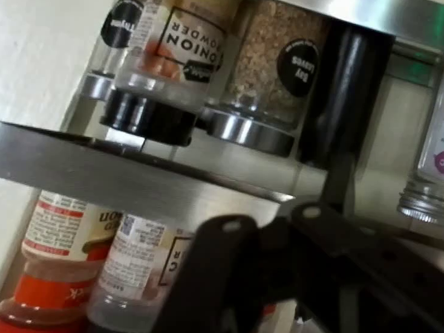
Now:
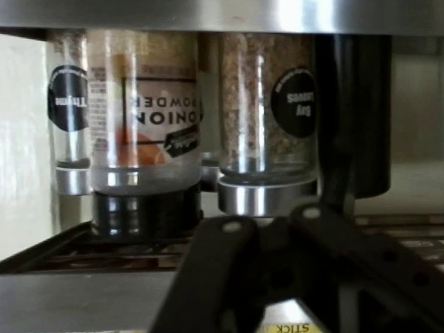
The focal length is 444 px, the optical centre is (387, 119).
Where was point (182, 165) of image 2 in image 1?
[191, 90]
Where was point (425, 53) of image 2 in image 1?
[418, 84]
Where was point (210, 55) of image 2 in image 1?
[243, 22]
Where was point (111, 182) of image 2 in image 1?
[131, 82]
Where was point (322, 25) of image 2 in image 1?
[341, 13]
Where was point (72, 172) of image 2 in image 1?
[100, 79]
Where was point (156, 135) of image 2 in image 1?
[181, 57]
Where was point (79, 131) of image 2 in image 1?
[120, 48]
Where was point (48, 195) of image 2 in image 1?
[69, 103]
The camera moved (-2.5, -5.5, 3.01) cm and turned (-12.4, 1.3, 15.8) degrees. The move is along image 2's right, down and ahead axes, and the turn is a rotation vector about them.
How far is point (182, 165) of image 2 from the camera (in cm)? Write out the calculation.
Same point in image 1: (191, 90)
Lens distortion: small
Corrected for the turn = (191, 90) rotated by (12.4, -1.3, -15.8) degrees = (160, 50)
Parallax in y = 50 - 165 = -115 px
Pixels from centre = 50 - 119 = -69 px
Depth = (focal length × move down - pixels from centre × move ahead) / parallax = (444 × (-5.5) - (-69) × 3.01) / (-115) = (-2442 - (-207.69)) / (-115) = -2234.31 / (-115) = 19.4 cm
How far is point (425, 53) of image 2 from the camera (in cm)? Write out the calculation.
Same point in image 1: (418, 84)
Lens distortion: small
Corrected for the turn = (418, 84) rotated by (12.4, -1.3, -15.8) degrees = (384, -21)
Parallax in y = -21 - 53 = -74 px
Pixels from centre = -21 - 119 = -140 px
Depth = (focal length × move down - pixels from centre × move ahead) / parallax = (444 × (-5.5) - (-140) × 3.01) / (-74) = (-2442 - (-421.4)) / (-74) = -2020.6 / (-74) = 27.3 cm
